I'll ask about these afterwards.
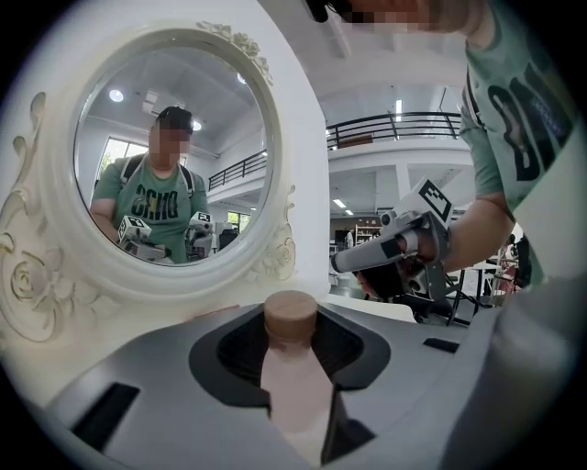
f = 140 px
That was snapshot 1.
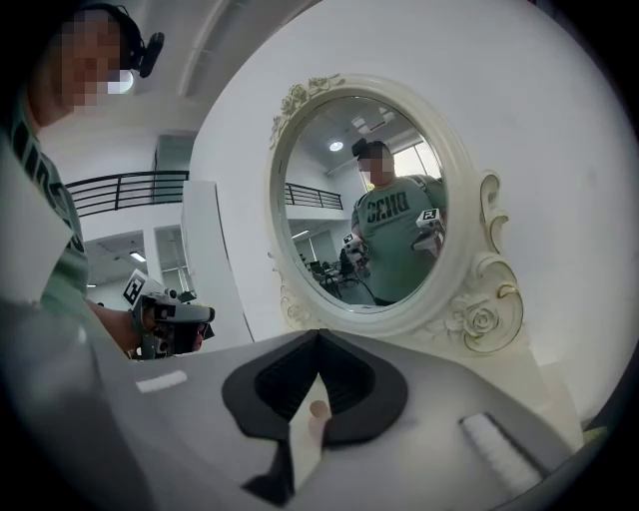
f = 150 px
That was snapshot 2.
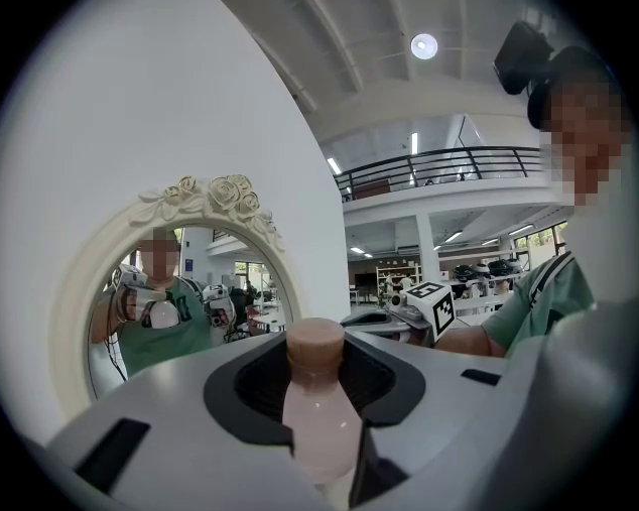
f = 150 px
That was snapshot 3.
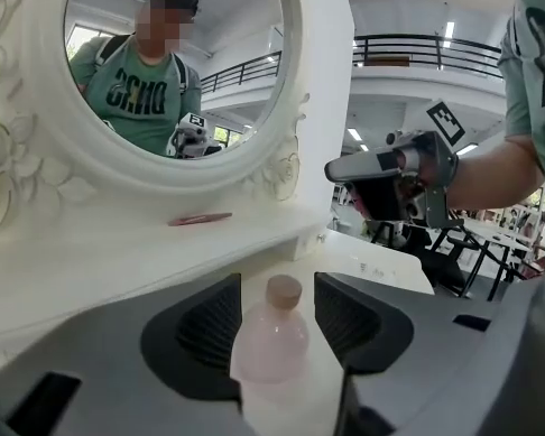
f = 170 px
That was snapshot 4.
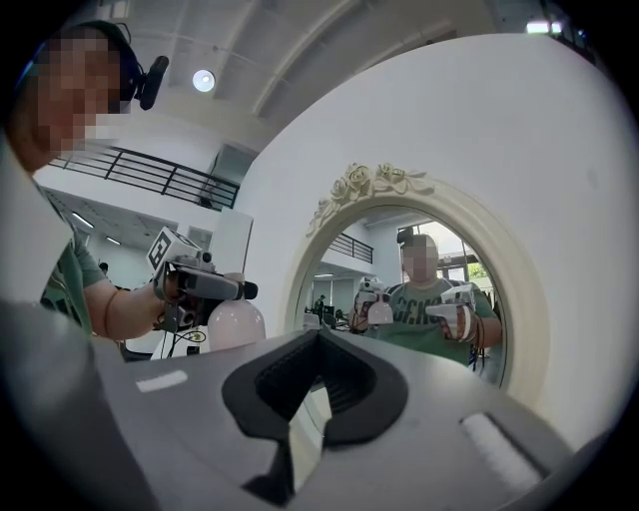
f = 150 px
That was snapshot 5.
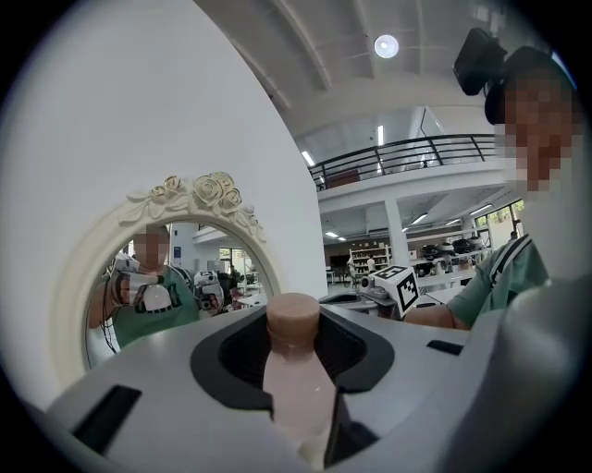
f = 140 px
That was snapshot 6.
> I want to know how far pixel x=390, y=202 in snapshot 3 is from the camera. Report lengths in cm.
approximately 263.7 cm
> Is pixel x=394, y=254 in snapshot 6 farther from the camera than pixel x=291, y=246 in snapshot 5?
yes
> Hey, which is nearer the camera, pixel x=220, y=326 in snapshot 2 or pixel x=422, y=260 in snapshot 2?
pixel x=422, y=260 in snapshot 2
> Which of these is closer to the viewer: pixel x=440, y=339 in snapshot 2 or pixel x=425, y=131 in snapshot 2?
pixel x=425, y=131 in snapshot 2
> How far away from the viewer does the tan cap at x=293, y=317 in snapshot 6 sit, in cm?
approximately 8.0 cm
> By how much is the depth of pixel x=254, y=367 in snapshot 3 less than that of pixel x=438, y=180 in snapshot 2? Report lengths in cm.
14.9 cm
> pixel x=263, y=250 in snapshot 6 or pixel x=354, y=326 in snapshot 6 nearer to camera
pixel x=354, y=326 in snapshot 6
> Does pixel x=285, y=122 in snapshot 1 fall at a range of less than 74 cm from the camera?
yes
